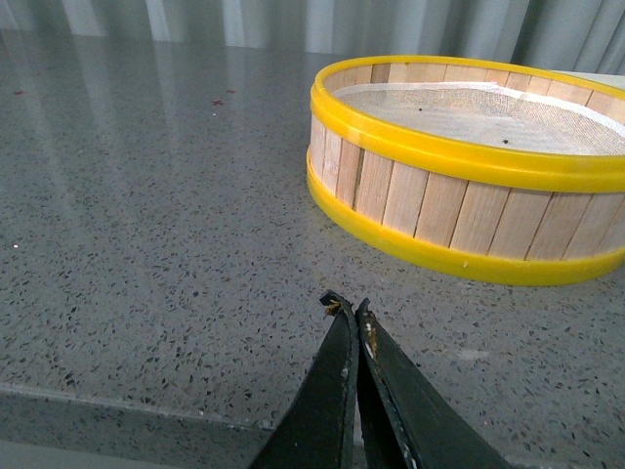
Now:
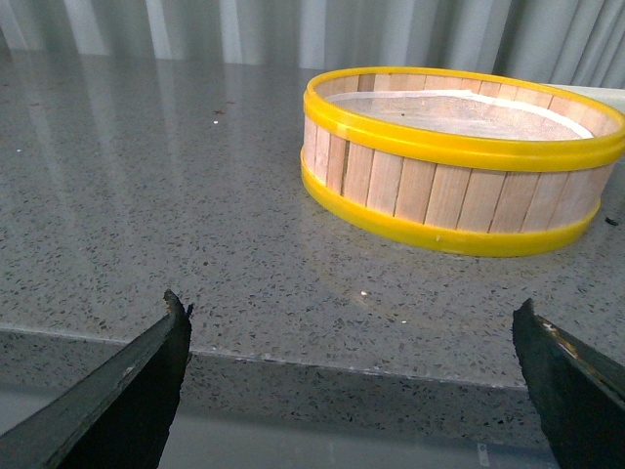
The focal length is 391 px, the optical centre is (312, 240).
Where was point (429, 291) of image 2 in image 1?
[456, 332]
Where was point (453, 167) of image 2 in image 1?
[489, 186]
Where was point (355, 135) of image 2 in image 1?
[371, 142]
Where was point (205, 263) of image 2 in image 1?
[195, 293]
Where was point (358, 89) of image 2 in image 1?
[371, 80]
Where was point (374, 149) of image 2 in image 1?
[393, 161]
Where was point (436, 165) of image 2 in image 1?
[467, 183]
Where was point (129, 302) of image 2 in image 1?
[103, 346]
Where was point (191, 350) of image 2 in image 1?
[174, 414]
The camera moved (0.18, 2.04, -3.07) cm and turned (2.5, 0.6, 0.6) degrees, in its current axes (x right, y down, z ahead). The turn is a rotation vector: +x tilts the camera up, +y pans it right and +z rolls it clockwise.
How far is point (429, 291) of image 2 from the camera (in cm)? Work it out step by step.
Match in image 1: (456, 332)
Lens distortion: small
Corrected for the turn = (456, 332) rotated by (-2.5, -0.6, -0.6) degrees = (454, 348)
Disparity in y = 348 - 291 = 57 px
Pixels from centre = 348 - 240 = 108 px
Depth = (focal length * move down - pixels from centre * move ahead) / disparity = (391 * 2.04 - 108 * (-3.07)) / 57 = (797.64 - (-331.56)) / 57 = 1129.2 / 57 = 19.8 cm
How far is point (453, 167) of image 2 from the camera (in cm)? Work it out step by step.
Match in image 1: (489, 186)
Lens distortion: small
Corrected for the turn = (489, 186) rotated by (-2.5, -0.6, -0.6) degrees = (483, 202)
Disparity in y = 202 - 167 = 35 px
Pixels from centre = 202 - 240 = -38 px
Depth = (focal length * move down - pixels from centre * move ahead) / disparity = (391 * 2.04 - (-38) * (-3.07)) / 35 = (797.64 - 116.66) / 35 = 680.98 / 35 = 19.5 cm
